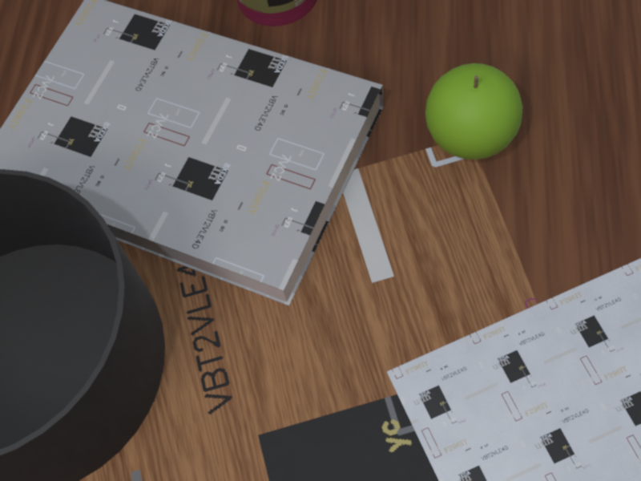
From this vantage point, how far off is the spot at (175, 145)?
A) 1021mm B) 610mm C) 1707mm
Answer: B
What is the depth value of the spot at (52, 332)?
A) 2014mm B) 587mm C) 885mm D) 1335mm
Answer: B
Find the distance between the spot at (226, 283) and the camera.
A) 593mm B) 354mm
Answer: A
